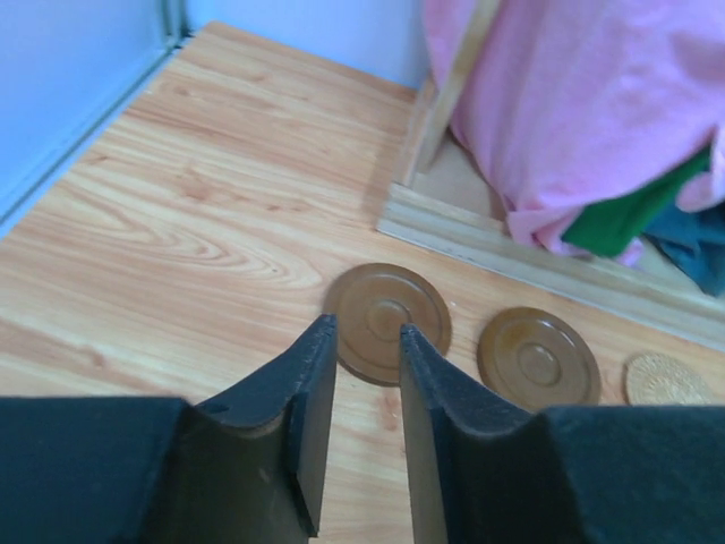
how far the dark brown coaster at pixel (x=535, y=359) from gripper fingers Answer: 0.275 meters.
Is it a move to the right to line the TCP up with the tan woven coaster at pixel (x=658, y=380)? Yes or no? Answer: Yes.
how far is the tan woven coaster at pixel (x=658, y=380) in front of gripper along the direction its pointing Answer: 0.108 meters.
